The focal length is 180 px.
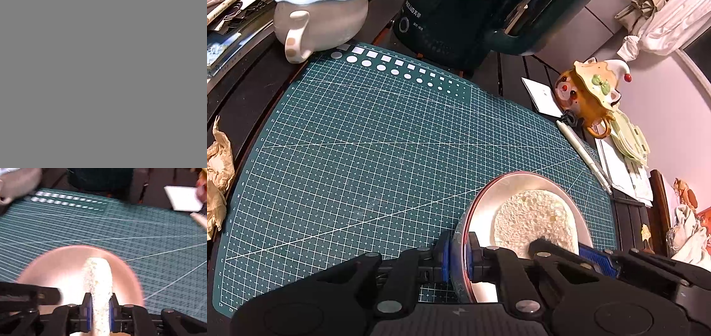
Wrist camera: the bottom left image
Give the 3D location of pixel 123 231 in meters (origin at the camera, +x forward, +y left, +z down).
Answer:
(0.274, -0.029, -0.030)

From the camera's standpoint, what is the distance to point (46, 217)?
296 mm

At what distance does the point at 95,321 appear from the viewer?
0.379ft

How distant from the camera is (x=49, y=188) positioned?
347 millimetres

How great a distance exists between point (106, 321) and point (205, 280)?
0.171m

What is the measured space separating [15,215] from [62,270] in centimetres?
18.8

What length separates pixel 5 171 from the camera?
10.55 inches

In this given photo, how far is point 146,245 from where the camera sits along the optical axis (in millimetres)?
257

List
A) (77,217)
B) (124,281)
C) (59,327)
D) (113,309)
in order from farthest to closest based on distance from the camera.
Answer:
(77,217)
(124,281)
(113,309)
(59,327)

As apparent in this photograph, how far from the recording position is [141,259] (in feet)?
0.800

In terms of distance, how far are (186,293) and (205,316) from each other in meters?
0.038

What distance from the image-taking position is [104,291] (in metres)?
0.131

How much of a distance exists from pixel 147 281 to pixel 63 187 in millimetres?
251

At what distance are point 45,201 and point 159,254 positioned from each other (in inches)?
8.76

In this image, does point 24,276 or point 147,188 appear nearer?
point 24,276

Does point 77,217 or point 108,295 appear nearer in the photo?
point 108,295

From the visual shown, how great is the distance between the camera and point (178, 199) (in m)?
0.319

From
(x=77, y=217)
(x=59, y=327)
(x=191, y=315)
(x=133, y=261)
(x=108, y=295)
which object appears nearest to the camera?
(x=59, y=327)

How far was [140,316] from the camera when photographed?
85mm

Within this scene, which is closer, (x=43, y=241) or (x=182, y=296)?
(x=182, y=296)

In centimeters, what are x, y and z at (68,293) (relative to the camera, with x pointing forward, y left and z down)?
(19.1, 3.7, 4.4)

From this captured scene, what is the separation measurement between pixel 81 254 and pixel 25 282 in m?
0.061

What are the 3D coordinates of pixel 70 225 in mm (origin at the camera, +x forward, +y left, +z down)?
(283, 50, -41)
